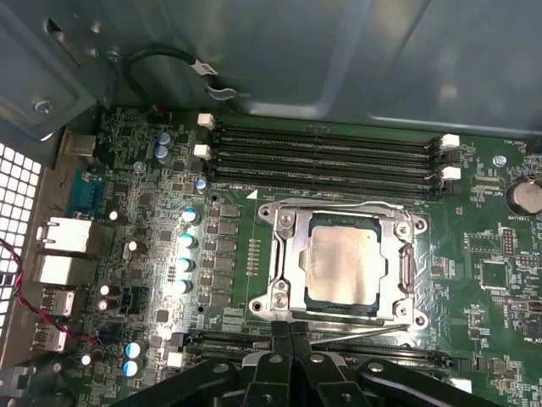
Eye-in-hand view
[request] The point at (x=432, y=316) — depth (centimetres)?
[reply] That's 19.3 centimetres.
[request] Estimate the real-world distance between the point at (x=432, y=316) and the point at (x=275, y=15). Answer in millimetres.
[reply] My estimate is 179 millimetres.
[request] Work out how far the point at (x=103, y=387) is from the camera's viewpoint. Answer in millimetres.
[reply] Looks like 184 millimetres.
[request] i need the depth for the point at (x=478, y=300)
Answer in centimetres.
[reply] Its depth is about 19.5 centimetres.
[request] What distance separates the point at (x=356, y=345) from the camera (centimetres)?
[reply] 18.7 centimetres from the camera.
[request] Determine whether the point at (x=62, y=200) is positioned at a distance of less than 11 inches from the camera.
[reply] Yes
